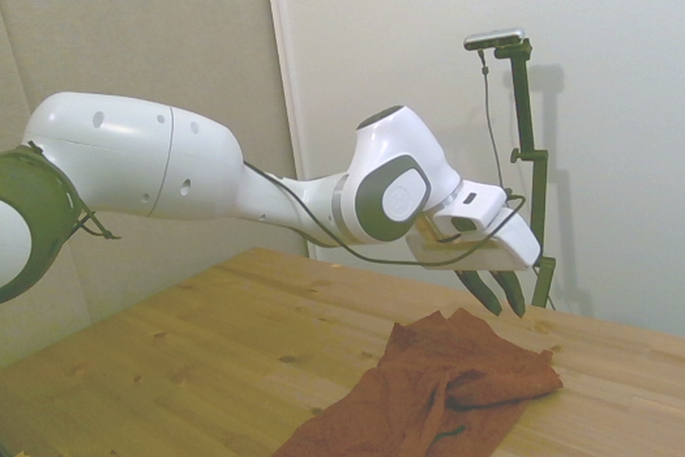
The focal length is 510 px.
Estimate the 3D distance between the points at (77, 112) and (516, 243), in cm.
48.4
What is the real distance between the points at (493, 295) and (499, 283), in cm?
6.1
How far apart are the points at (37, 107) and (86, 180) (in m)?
0.07
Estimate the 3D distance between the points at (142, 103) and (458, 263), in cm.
46.2
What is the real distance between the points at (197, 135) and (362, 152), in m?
0.21
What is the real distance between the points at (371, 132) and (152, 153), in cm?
26.8
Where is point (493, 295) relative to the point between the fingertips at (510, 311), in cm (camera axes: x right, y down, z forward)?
-2.1, -2.0, 1.2
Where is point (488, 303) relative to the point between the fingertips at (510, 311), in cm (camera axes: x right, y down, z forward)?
-3.1, -1.0, 0.4
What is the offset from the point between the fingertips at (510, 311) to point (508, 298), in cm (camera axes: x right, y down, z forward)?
-1.6, -2.6, -3.5
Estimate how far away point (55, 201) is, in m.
0.38
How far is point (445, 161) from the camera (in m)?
0.64
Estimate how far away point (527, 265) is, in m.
0.62
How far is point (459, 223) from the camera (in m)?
0.62
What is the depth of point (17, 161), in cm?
37.4
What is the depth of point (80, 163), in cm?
41.4
